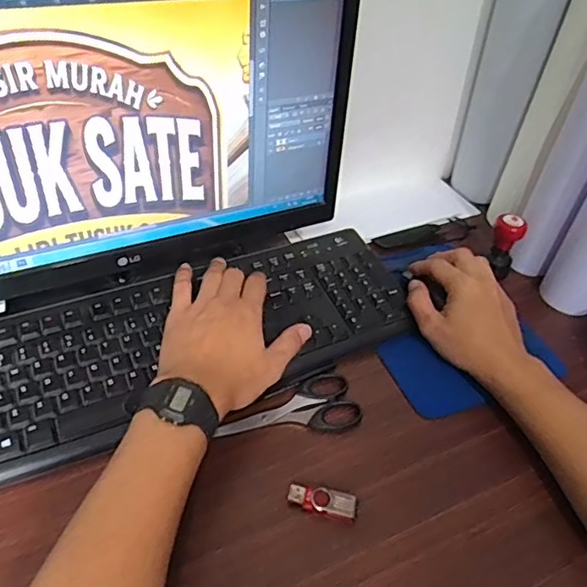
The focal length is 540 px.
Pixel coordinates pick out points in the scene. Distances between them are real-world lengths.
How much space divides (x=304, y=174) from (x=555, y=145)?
0.290 meters

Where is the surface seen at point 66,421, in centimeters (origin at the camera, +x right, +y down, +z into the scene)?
(-18.5, 10.4, 44.4)

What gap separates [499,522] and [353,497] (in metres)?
0.113

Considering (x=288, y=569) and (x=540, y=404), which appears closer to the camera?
(x=288, y=569)

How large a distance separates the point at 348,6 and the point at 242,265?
0.901ft

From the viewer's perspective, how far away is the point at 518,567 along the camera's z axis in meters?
0.409

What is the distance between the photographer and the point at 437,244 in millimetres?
683

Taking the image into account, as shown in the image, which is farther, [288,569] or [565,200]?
[565,200]

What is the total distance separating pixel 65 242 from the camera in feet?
1.488

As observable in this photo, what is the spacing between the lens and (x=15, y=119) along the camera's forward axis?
37.6cm

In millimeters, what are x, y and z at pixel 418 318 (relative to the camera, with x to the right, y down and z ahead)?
(126, 24, 553)

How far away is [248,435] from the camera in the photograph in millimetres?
465

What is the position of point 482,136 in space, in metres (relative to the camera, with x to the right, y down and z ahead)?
(0.251, -0.210, 0.715)

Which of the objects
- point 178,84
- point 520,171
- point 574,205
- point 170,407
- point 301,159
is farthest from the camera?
point 520,171

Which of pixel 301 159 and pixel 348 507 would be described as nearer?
pixel 348 507

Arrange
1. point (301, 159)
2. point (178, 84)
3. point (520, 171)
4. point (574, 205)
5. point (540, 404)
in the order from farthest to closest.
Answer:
1. point (520, 171)
2. point (574, 205)
3. point (301, 159)
4. point (540, 404)
5. point (178, 84)

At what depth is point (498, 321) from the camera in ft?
1.679

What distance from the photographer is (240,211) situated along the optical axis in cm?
51.9

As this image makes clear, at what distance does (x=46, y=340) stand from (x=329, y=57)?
1.164ft

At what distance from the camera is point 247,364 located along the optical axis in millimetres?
433

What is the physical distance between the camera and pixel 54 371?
18.39 inches

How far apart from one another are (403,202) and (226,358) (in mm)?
522

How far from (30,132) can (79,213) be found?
7.8cm
